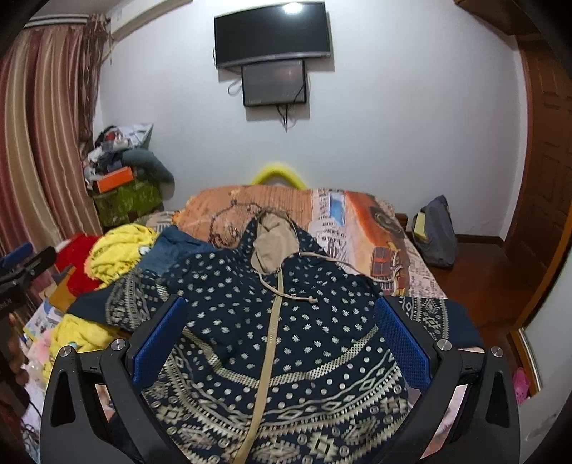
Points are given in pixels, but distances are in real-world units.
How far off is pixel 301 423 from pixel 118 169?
63.54 inches

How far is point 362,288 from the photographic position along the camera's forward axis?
392 millimetres

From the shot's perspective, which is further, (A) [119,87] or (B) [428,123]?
(A) [119,87]

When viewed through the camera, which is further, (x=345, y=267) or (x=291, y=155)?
(x=291, y=155)

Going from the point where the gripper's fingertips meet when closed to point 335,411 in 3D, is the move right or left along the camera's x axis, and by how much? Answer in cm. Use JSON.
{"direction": "right", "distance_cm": 6.8}

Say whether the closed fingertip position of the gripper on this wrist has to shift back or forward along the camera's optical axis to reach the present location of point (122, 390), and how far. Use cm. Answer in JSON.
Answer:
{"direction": "back", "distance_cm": 8.8}

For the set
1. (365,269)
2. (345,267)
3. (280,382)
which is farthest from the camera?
(365,269)

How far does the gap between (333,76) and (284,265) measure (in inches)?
48.42

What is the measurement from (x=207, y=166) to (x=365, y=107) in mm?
1154

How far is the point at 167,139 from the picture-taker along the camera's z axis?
142.7cm

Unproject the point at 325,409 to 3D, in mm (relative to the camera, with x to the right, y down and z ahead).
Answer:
(56, 214, 203)

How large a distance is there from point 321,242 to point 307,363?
0.321 meters

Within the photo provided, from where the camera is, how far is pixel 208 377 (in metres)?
0.248

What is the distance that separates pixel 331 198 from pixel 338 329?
49.8 centimetres

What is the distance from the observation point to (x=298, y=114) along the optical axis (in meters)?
1.216

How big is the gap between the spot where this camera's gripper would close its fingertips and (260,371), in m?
0.214

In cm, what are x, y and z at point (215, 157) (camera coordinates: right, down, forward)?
(-45.5, -55.8, 145.2)

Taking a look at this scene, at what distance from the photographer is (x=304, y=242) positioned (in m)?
0.528

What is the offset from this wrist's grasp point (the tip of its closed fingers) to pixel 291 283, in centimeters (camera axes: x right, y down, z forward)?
(2.1, 5.5, 28.1)

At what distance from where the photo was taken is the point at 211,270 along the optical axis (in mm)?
392

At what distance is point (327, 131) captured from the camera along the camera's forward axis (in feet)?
4.067

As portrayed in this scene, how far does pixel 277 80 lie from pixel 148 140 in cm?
112.7

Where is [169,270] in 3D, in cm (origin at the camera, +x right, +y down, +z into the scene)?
(-22.1, 7.0, 39.9)

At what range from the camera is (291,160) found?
1.381m

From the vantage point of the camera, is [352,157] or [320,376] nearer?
[320,376]

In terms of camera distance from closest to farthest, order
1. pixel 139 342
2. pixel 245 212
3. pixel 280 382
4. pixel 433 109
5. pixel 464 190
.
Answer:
1. pixel 139 342
2. pixel 280 382
3. pixel 245 212
4. pixel 433 109
5. pixel 464 190

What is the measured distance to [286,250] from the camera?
0.514m
